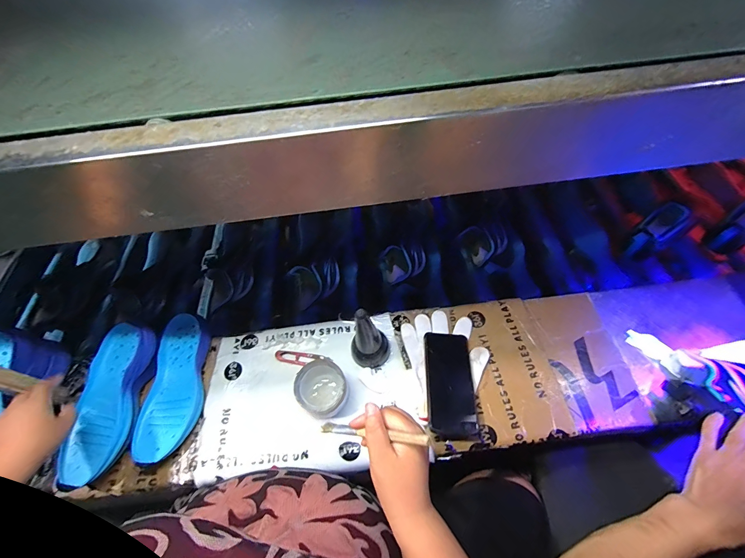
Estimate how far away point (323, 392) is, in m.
0.53
